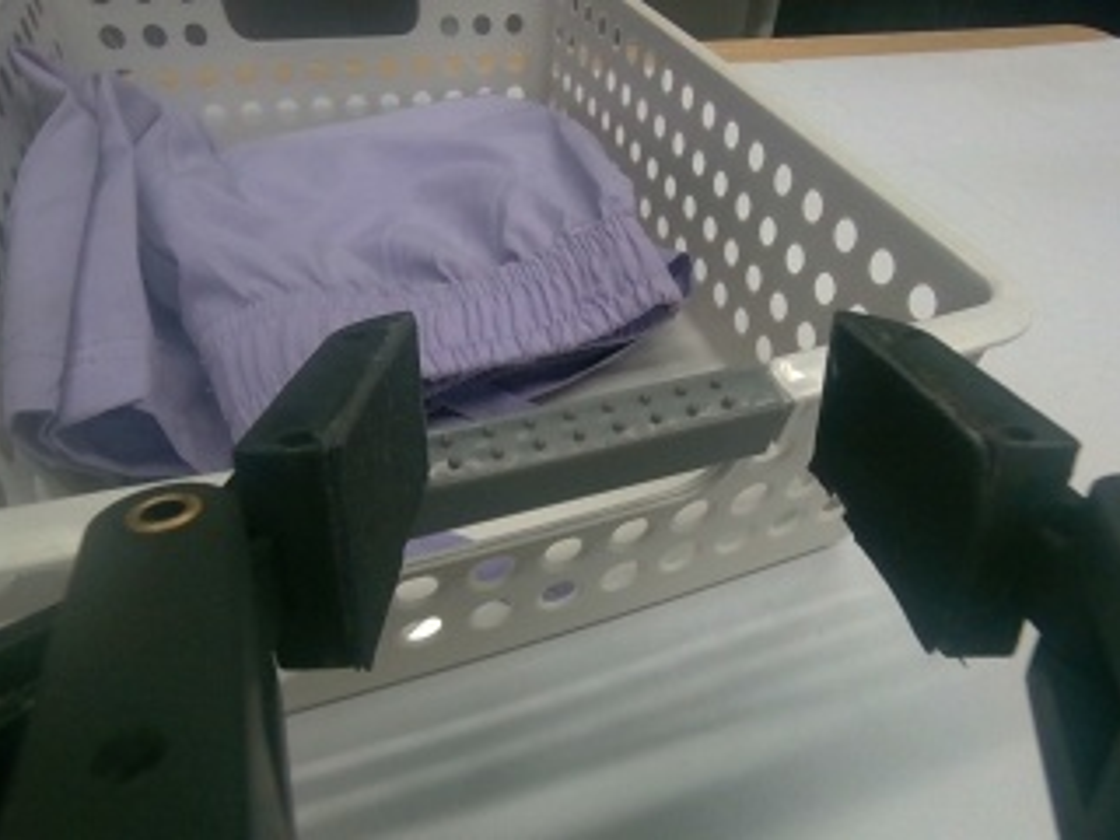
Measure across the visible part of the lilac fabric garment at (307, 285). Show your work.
Physical span ≈ 16.7 cm
Edge pixels: (11, 259), (667, 318)
Span in the image = √((667 − 11)² + (318 − 259)²) = 659 px
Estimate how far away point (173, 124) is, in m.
0.253
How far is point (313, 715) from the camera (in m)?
0.165
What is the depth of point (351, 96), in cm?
33.5
